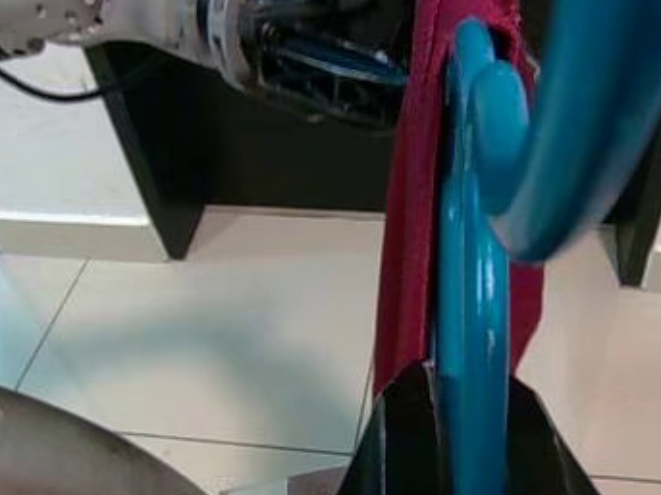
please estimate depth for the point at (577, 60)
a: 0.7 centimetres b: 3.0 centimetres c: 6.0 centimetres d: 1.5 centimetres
c

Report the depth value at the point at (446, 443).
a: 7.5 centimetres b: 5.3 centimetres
a

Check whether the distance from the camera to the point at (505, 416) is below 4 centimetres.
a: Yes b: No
b

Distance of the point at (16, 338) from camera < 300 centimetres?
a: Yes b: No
a

